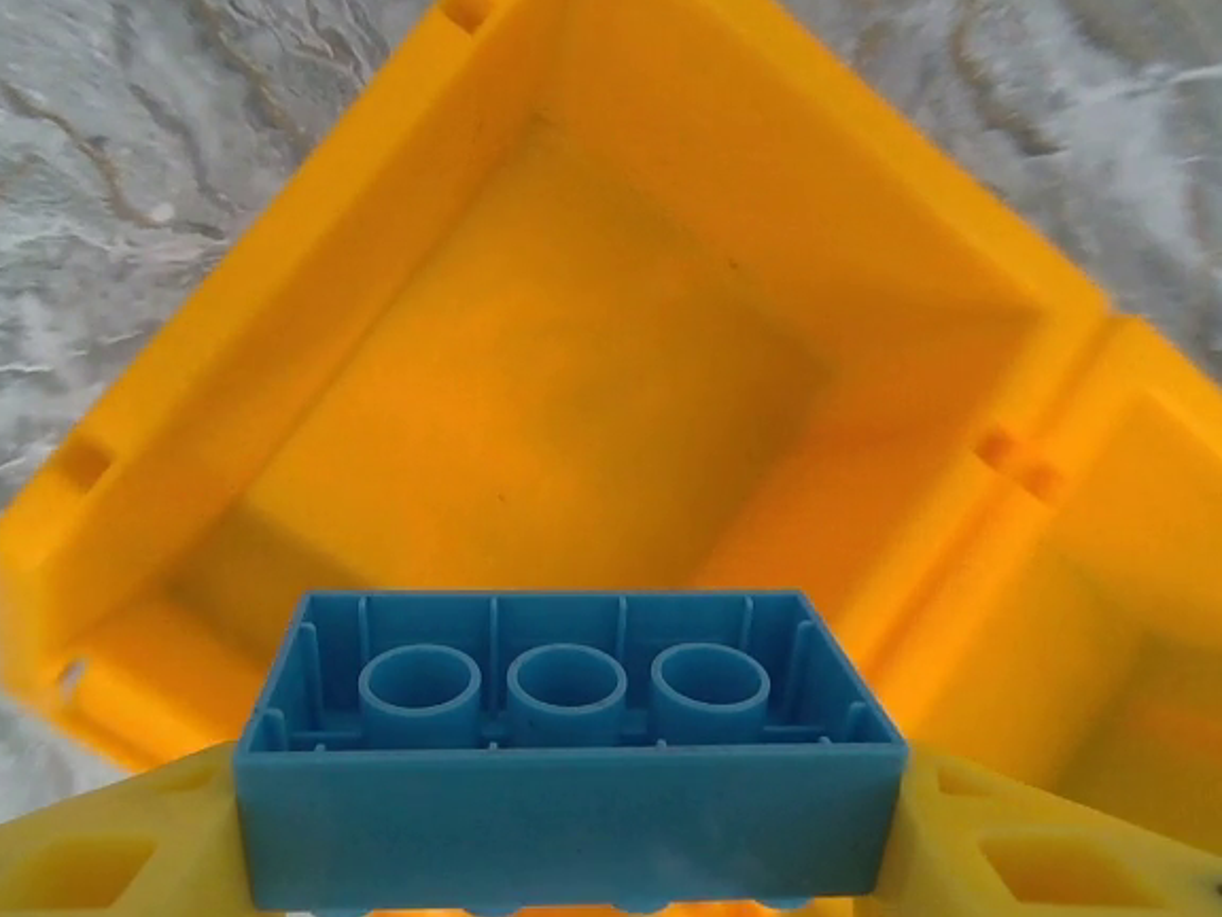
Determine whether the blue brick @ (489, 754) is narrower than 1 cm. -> No.
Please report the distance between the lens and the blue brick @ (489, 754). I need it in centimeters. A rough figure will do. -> 7 cm.
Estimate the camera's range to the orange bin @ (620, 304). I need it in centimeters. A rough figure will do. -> 21 cm.
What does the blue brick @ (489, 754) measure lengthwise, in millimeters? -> 59 mm.
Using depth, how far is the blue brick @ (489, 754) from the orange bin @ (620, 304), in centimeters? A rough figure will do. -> 15 cm.
